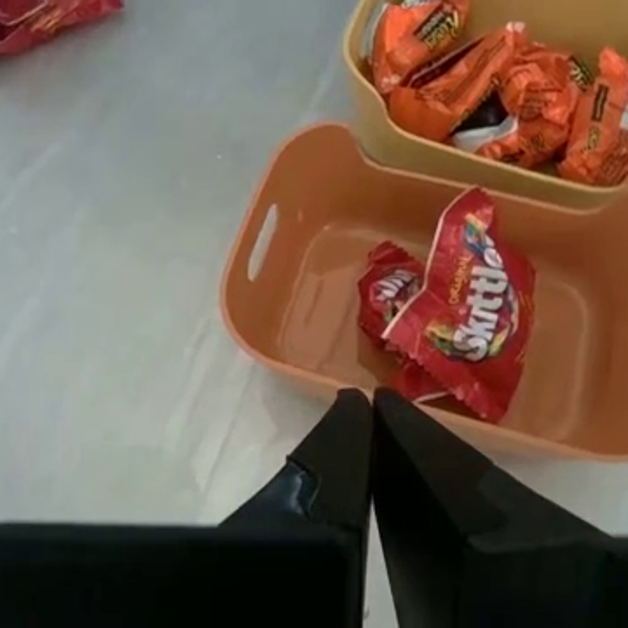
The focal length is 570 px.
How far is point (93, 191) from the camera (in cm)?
28.5
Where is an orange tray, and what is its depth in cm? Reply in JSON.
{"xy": [618, 255], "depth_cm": 22.0}
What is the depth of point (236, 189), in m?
0.28
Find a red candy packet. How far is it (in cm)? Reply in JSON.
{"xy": [459, 328], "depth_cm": 20.4}
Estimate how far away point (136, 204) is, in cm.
28.1
